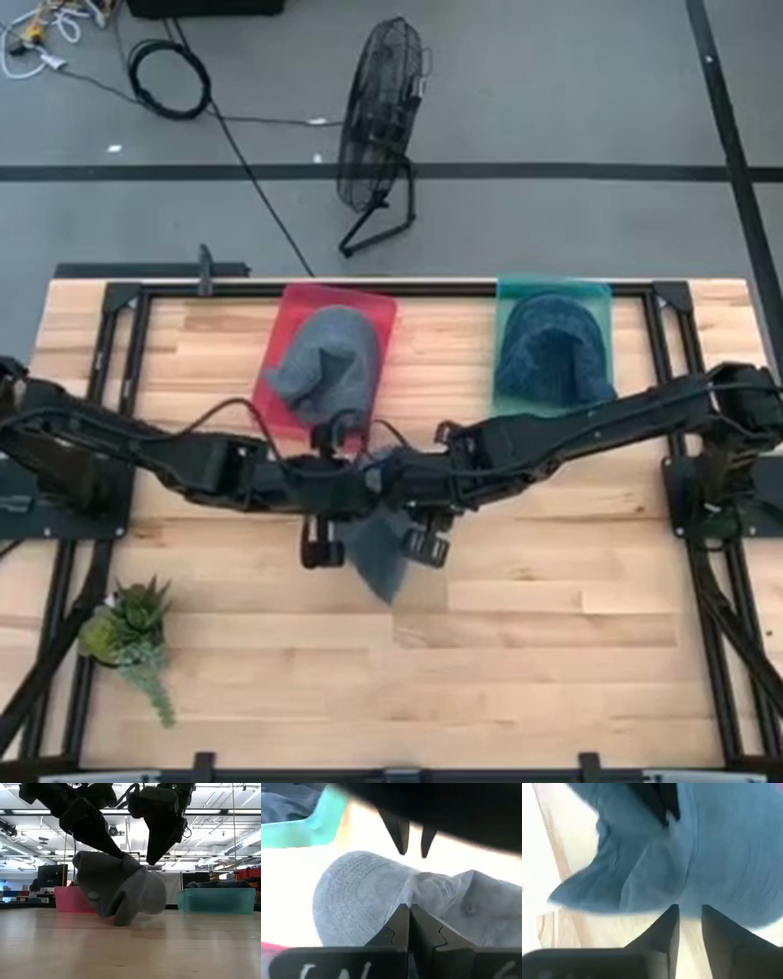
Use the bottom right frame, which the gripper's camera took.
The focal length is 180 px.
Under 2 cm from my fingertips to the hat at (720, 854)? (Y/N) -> N
